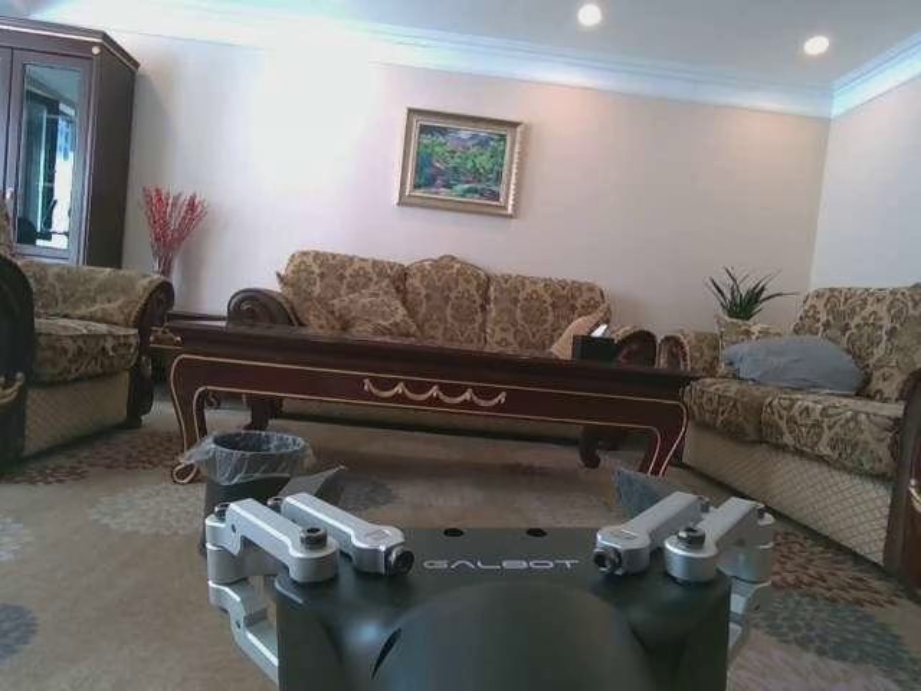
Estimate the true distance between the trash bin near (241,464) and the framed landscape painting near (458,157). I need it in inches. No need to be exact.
Close to 120 inches.
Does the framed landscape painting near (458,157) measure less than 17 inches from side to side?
no
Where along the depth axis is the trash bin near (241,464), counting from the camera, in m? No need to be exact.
The depth is 1.23 meters.
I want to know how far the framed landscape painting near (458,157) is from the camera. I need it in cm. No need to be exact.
380 centimeters from the camera.
